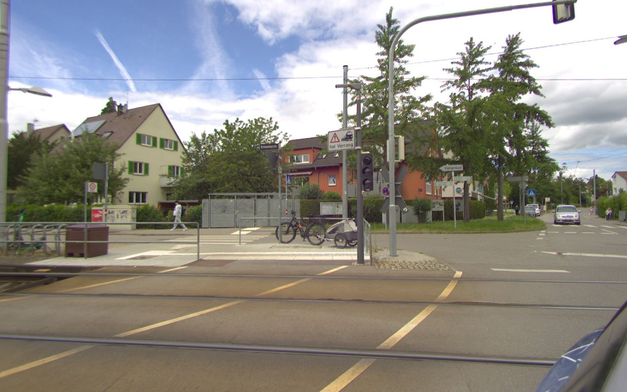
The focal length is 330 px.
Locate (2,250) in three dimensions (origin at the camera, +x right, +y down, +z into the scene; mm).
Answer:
(-9289, 1554, 9665)

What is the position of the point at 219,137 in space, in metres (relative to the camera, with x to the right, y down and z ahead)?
(-7.21, -4.30, 24.92)

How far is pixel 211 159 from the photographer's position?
89.0 ft

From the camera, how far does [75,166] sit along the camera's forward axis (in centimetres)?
2487

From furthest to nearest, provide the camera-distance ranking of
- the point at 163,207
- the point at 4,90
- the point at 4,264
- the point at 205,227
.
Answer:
the point at 163,207
the point at 205,227
the point at 4,90
the point at 4,264

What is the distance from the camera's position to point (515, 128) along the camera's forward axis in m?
22.2

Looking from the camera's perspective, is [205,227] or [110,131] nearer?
[205,227]

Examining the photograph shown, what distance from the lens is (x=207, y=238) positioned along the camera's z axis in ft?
49.5

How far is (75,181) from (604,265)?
98.6ft

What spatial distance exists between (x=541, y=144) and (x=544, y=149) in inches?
33.3

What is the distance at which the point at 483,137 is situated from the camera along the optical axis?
20712 millimetres

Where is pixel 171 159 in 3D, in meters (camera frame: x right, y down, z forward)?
(-15.73, -3.82, 36.03)

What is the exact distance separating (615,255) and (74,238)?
47.2ft

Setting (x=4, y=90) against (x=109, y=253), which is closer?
(x=109, y=253)

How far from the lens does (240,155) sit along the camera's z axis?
25.7 meters

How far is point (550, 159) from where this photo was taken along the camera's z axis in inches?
1141

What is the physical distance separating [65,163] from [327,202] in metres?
20.5

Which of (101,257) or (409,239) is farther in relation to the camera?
(409,239)

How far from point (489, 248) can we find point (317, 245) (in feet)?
17.5

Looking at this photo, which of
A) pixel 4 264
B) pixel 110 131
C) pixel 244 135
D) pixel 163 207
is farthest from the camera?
pixel 110 131

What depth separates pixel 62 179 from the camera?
80.5 feet

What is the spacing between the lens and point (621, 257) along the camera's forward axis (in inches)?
324

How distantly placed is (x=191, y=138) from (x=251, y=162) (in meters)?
5.19
